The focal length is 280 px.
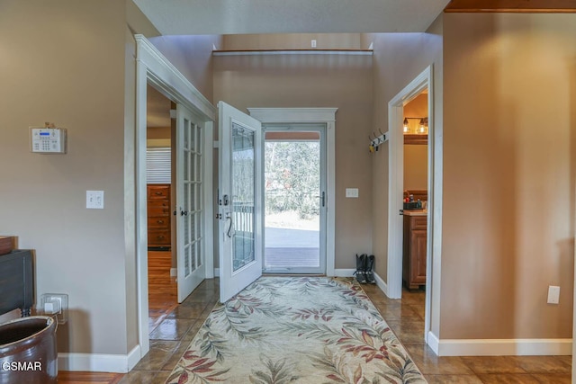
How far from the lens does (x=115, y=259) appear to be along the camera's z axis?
1802 mm

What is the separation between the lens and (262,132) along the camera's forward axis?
379 cm

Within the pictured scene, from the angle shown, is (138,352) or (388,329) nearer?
(138,352)

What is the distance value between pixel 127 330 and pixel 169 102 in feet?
9.27

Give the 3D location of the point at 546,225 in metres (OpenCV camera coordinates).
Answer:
(1.84, 0.24, 1.96)

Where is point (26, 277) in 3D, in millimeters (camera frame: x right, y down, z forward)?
(-1652, 540, 1747)

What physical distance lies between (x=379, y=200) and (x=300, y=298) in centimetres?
149

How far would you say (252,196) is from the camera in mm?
3469

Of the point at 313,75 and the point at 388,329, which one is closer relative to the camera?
the point at 388,329

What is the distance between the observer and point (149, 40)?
2098 mm

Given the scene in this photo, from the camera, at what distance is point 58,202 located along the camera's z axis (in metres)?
1.81

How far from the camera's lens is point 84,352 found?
1.82 metres

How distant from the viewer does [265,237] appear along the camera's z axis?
3.92 meters

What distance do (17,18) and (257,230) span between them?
2.74 m

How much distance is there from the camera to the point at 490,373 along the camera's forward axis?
179 cm

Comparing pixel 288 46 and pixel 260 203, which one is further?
pixel 288 46

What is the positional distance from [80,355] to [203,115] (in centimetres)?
253

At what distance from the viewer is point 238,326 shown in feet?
7.80

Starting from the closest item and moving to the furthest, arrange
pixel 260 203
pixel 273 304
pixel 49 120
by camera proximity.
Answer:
pixel 49 120 → pixel 273 304 → pixel 260 203

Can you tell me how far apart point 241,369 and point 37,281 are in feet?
4.79

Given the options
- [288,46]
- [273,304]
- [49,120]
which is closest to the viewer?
[49,120]

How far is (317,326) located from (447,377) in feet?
3.22

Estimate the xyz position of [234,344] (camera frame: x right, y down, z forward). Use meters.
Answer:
(-0.41, 1.17, 2.11)
